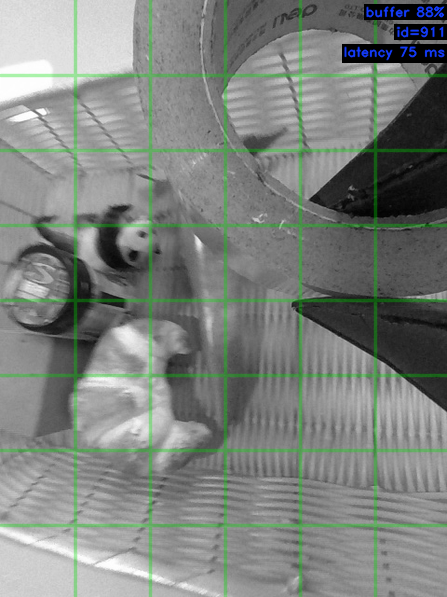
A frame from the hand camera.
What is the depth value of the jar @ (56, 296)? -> 8.4 inches
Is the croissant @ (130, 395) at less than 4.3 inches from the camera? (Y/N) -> N
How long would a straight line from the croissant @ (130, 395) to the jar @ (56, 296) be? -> 2.9 inches
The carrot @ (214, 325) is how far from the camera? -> 9.3 inches
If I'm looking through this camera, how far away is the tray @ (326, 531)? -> 7.9 inches
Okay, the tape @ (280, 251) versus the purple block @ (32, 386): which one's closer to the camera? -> the tape
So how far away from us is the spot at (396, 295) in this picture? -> 3.1 inches
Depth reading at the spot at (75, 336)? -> 9.6 inches
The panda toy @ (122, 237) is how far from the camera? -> 10.0 inches
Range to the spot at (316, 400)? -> 9.4 inches
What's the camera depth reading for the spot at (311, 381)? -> 9.5 inches
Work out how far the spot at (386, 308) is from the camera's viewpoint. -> 2.7 inches
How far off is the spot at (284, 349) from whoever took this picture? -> 9.8 inches
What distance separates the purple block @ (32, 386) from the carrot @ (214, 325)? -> 4.7 inches
